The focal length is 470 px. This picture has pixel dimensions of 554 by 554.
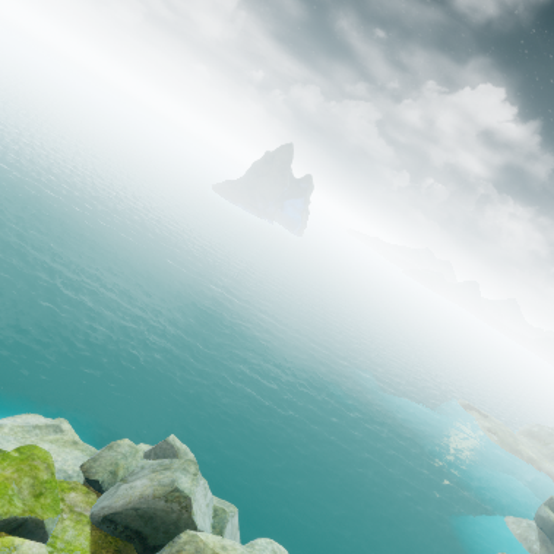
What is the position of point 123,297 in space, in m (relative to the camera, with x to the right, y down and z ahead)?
(-23.91, 3.69, 77.66)

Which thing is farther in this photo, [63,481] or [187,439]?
[187,439]

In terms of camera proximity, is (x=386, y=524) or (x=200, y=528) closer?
(x=200, y=528)

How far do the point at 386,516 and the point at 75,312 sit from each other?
47706mm

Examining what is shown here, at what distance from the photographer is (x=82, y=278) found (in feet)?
244

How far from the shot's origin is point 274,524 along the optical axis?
48.2m

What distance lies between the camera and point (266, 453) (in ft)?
164

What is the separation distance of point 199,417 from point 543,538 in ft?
130

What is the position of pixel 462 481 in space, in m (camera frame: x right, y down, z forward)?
(27.75, 30.70, 66.12)

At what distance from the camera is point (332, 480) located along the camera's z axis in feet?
196

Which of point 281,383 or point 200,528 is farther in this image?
point 281,383

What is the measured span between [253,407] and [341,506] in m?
17.4

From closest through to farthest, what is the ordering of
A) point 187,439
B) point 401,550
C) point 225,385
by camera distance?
point 187,439, point 401,550, point 225,385

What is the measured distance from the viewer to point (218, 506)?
20.8 meters

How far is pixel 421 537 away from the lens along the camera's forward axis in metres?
52.8

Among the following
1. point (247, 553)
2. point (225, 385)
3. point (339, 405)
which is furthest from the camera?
point (339, 405)

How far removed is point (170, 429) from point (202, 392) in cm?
994

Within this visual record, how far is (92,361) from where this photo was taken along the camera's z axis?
48.4m

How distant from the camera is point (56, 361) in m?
46.7

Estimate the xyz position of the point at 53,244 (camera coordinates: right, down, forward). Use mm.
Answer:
(-34147, -4576, 77087)

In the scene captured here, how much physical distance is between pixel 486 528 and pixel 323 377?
33.0m

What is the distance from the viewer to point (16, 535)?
1504cm

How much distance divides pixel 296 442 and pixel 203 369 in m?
17.0
